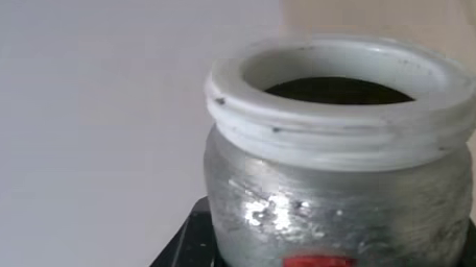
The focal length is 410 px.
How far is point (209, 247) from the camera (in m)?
0.07
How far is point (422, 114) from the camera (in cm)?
5.3
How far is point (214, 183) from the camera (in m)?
0.06
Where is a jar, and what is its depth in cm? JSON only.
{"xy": [337, 159], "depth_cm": 5.4}
